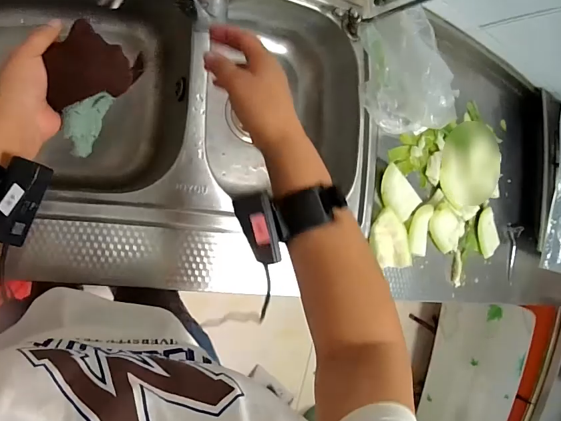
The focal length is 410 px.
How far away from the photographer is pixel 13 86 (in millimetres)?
280

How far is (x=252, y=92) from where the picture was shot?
36.0cm

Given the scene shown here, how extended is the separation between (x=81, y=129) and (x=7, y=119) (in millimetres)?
73

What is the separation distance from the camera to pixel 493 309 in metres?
1.309

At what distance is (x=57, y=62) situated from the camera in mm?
305

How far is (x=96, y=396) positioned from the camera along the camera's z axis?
0.221 m

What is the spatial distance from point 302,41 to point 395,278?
0.441 metres

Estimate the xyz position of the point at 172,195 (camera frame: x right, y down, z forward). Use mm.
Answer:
(-178, -26, 668)

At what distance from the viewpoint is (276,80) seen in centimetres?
36.6

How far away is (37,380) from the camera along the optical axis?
21.0 centimetres

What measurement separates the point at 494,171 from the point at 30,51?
2.723 ft

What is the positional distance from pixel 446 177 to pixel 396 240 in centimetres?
18.2

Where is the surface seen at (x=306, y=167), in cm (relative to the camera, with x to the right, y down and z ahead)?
(2.4, -3.8, 36.5)

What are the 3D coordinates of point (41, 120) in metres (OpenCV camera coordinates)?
(-0.197, -0.085, 0.305)

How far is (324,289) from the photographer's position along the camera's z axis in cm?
35.7

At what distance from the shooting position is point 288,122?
0.364 metres

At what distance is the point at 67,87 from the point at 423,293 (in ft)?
2.259

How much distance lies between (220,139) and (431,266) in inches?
17.85
